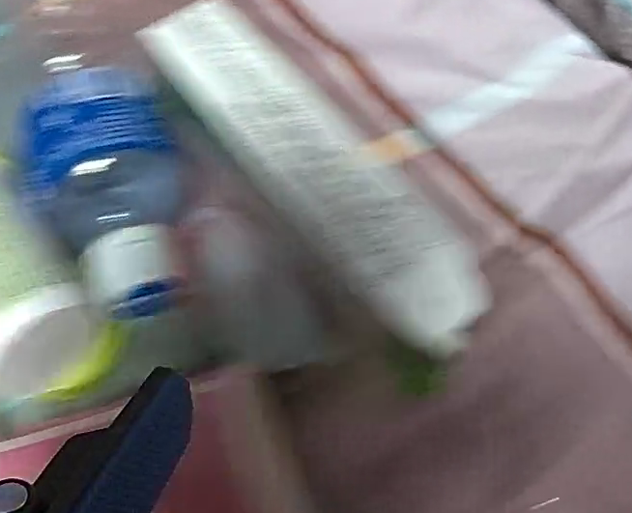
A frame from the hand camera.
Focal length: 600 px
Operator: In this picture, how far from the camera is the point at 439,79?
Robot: approximately 29.6 cm
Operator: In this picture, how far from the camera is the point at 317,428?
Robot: approximately 21.2 cm
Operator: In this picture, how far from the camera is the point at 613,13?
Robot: approximately 41.3 cm
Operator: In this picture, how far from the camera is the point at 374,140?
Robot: approximately 27.6 cm
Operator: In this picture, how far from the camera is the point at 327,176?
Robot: approximately 17.9 cm
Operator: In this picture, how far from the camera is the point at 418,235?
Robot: approximately 17.0 cm
